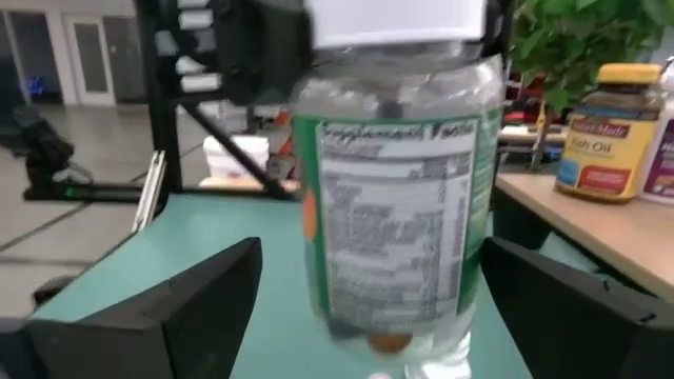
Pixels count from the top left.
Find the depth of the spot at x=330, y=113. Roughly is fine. 8 centimeters
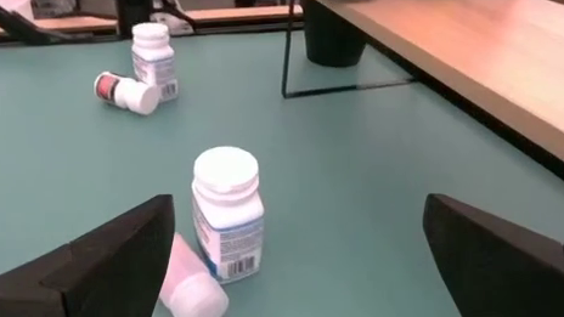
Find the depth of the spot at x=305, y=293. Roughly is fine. 27 centimeters
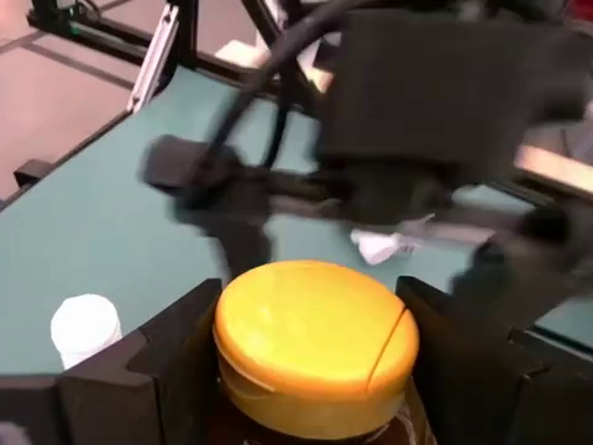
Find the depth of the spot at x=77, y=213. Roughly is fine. 39 centimeters
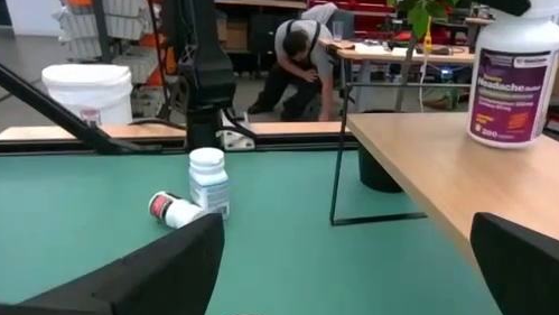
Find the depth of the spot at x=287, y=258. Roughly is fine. 39 centimeters
